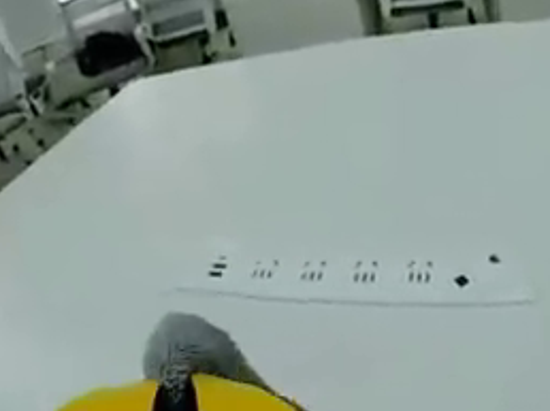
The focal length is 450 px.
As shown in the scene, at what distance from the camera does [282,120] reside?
609mm

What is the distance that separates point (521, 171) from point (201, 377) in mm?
383

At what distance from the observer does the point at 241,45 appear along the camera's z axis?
268.0 centimetres

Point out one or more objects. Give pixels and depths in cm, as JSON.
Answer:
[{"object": "power strip", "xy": [367, 275], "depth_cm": 34.4}]

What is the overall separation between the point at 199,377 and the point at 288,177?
0.380 m

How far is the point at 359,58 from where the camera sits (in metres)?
0.729

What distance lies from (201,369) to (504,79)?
1.888 feet

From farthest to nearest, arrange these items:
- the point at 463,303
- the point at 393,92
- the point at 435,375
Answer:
the point at 393,92 → the point at 463,303 → the point at 435,375

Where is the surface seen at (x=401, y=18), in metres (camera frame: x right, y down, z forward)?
(0.792, -1.061, 2.438)

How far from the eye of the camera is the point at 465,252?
0.333 m

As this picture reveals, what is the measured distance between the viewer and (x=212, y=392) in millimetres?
103

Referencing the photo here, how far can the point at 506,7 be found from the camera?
6.766 feet

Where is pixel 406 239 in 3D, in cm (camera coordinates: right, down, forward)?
(10.9, 2.8, 36.3)

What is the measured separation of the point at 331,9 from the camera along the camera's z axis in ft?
7.800

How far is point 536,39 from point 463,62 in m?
0.166

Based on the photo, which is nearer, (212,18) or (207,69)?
(207,69)

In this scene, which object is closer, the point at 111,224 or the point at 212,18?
the point at 111,224

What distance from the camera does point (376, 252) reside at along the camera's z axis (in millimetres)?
361
